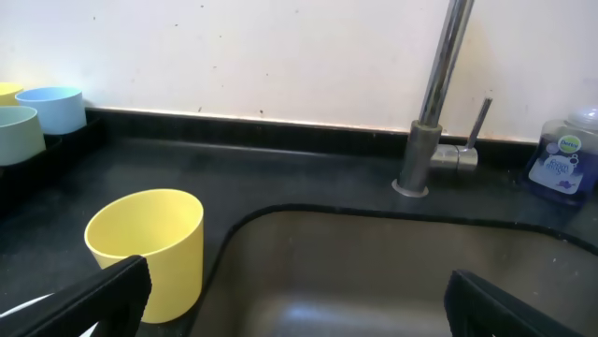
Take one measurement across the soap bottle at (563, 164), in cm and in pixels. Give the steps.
Actual size ≈ 12.1 cm
Edges: (551, 198), (584, 109)
Apparent size = √((584 - 551)² + (198 - 109)²) = 95 px
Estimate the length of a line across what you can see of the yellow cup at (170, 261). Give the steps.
Actual size ≈ 9.9 cm
Edges: (122, 199), (198, 296)
Apparent size = √((198 - 122)² + (296 - 199)²) = 123 px
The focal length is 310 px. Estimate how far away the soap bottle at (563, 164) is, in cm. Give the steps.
Distance from the camera = focal length · actual size / apparent size = 310 · 12.1 / 95 = 39.5 cm
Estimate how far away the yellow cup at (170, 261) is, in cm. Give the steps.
Distance from the camera = focal length · actual size / apparent size = 310 · 9.9 / 123 = 25.0 cm
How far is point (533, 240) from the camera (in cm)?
36.4
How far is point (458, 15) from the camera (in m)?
0.322
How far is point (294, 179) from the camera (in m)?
0.436
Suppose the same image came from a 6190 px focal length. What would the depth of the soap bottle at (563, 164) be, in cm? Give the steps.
Distance from the camera = focal length · actual size / apparent size = 6190 · 12.1 / 95 = 788.4 cm
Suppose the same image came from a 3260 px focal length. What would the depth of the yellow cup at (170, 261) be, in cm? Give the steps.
Distance from the camera = focal length · actual size / apparent size = 3260 · 9.9 / 123 = 262.4 cm
